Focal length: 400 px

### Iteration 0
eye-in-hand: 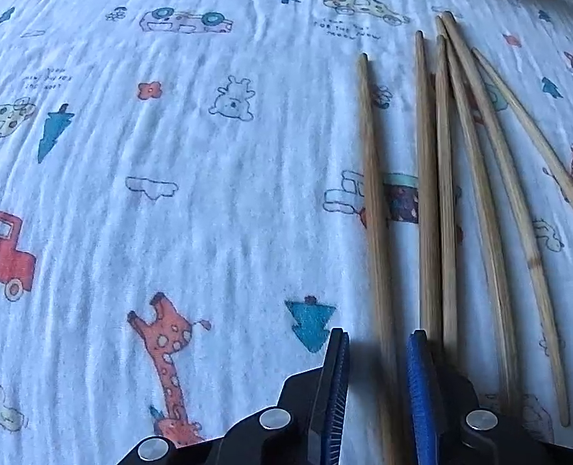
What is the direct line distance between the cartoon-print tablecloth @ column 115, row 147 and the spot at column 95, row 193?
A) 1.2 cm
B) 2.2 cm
B

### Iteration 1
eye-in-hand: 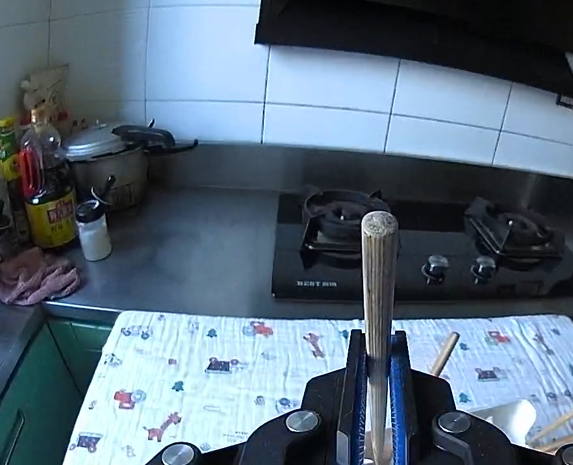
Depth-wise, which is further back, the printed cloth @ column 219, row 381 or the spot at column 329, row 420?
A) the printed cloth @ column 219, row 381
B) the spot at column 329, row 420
A
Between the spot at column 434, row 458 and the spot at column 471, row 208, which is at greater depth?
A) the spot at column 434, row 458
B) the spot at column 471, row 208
B
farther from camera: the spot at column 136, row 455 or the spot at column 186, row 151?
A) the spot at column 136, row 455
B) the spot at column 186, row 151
B
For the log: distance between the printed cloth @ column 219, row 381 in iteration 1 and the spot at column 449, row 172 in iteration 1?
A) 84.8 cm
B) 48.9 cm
A

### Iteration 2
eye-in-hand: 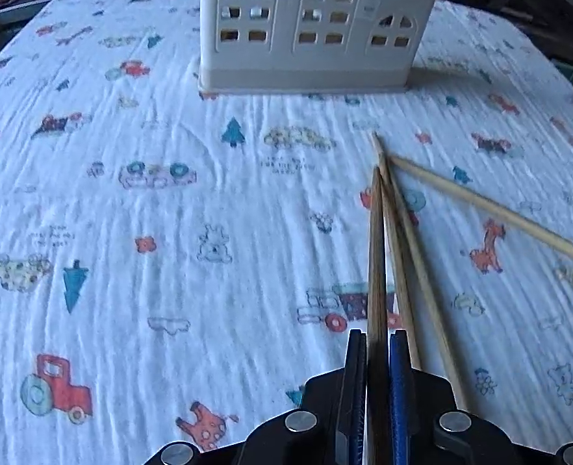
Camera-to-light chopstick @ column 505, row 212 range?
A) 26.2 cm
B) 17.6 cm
A
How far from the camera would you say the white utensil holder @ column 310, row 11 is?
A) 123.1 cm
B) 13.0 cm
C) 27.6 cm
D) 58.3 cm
C
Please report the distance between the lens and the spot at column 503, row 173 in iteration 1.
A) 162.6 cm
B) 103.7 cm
B
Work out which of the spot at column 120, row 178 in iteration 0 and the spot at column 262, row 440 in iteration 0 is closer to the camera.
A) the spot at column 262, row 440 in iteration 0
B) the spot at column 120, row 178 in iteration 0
A
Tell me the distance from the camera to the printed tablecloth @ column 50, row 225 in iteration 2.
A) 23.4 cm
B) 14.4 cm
A
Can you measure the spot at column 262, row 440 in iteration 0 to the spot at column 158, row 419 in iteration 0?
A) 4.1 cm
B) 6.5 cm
B
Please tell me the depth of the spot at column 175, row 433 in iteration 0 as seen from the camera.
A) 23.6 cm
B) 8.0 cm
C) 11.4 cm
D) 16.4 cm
C
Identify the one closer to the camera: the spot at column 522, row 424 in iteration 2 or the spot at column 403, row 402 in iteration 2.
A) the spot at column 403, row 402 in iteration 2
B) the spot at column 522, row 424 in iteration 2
A
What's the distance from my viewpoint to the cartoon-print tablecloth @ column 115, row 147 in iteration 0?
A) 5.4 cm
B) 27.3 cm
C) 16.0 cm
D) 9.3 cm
C
